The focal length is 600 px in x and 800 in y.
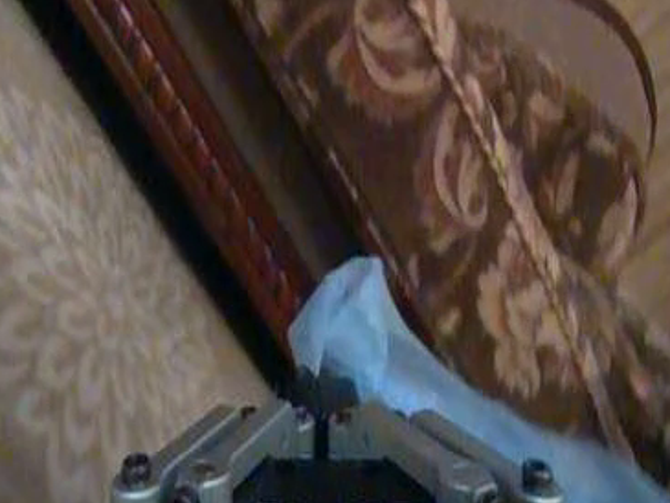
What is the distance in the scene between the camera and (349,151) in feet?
2.38

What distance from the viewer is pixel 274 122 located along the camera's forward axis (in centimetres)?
78.4

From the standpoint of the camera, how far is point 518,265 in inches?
33.24

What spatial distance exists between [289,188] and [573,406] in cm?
50.2

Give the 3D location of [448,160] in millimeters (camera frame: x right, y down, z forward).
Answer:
(141, -87, 766)

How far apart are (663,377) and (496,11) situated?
80.7 cm

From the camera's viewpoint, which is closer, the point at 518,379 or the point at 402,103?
the point at 402,103

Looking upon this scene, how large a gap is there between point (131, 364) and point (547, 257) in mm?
597

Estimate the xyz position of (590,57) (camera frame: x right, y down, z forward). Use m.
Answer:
(0.758, -0.438, 1.828)

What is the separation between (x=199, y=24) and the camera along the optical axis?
0.73 meters

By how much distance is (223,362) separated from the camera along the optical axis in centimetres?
85.7

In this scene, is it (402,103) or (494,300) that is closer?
(402,103)

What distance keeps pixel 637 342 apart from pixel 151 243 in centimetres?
124.3

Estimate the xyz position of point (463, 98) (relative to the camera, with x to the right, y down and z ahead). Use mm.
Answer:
(159, -145, 757)

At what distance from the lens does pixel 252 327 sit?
99.8 centimetres

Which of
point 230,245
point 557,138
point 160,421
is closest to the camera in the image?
point 160,421

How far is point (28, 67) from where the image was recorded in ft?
2.29

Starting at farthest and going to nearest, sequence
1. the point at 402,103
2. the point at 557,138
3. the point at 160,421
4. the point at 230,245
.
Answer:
1. the point at 557,138
2. the point at 230,245
3. the point at 402,103
4. the point at 160,421

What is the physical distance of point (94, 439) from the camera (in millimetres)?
546

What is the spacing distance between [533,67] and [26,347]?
4.325ft

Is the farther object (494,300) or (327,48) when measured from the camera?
(494,300)

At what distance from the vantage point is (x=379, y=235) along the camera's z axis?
770 mm

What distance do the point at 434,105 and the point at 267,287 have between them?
308 mm
